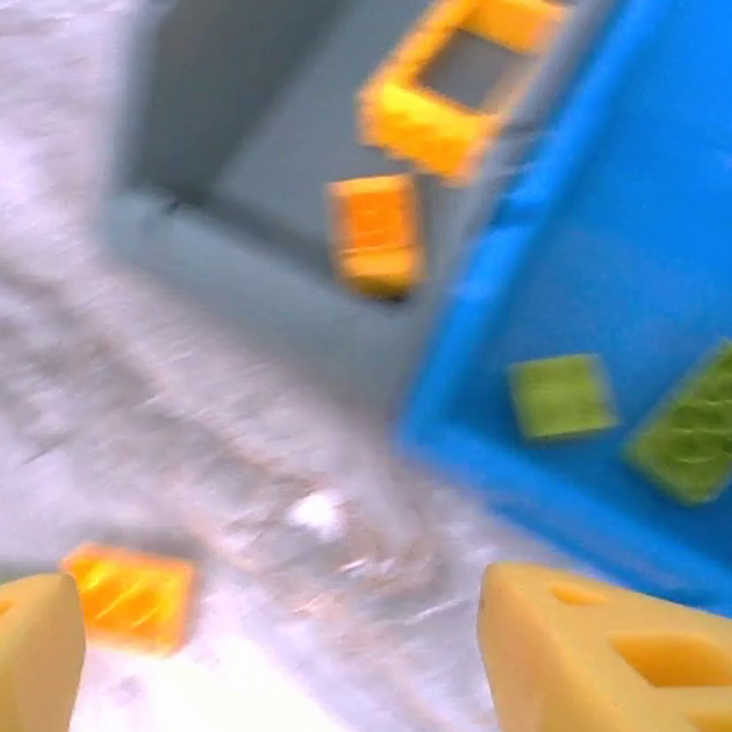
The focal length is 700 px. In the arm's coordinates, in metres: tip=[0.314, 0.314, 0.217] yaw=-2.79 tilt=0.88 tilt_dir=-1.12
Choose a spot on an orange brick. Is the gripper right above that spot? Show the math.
Orange brick: pixel (377, 232)
Where the gripper would land: (343, 638)
Offset right in the picture ≈ 0.027 m
Offset up in the picture ≈ 0.166 m
Picture right, in the arm's axes = (cos(yaw), sin(yaw)) = (cos(-2.79), sin(-2.79)) = (-0.939, -0.344)
Picture up, in the arm's axes = (-sin(yaw), cos(yaw)) = (0.344, -0.939)
Move = offset right * picture right + offset up * picture up = 0.027 * (-0.939, -0.344) + 0.166 * (0.344, -0.939) = (0.032, -0.165) m
Goal = tip + move = (0.314, 0.314) + (0.032, -0.165) = (0.346, 0.149) m
Length of the move = sqrt(0.032^2 + (-0.165)^2) = 0.168 m
Lined up (within 0.02 m)? 0.168 >= 0.02, so no
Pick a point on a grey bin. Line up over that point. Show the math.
Grey bin: pixel (236, 122)
Where the gripper would land: (343, 638)
Offset right in the picture ≈ -0.038 m
Offset up in the picture ≈ 0.241 m
Picture right, in the arm's axes = (cos(yaw), sin(yaw)) = (cos(-2.79), sin(-2.79)) = (-0.939, -0.344)
Picture up, in the arm's axes = (-sin(yaw), cos(yaw)) = (0.344, -0.939)
Move = offset right * picture right + offset up * picture up = -0.038 * (-0.939, -0.344) + 0.241 * (0.344, -0.939) = (0.119, -0.213) m
Goal = tip + move = (0.314, 0.314) + (0.119, -0.213) = (0.433, 0.101) m
Length of the move = sqrt(0.119^2 + (-0.213)^2) = 0.244 m
Lined up to begin with (within 0.02 m)? 0.244 >= 0.02, so no
